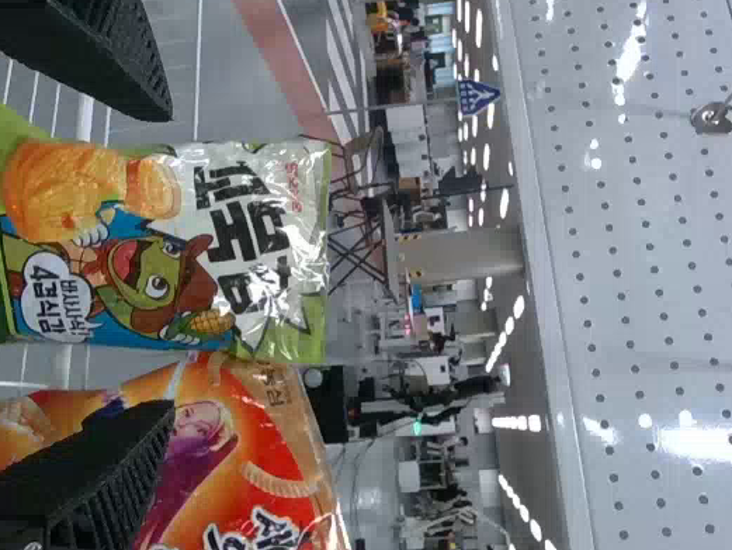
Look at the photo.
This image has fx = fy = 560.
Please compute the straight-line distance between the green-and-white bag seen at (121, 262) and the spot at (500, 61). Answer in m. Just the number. 0.30
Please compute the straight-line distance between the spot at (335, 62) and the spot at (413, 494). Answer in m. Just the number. 4.71
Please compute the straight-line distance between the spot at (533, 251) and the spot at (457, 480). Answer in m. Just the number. 6.35
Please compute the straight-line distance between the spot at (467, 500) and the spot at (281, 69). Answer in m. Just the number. 4.84
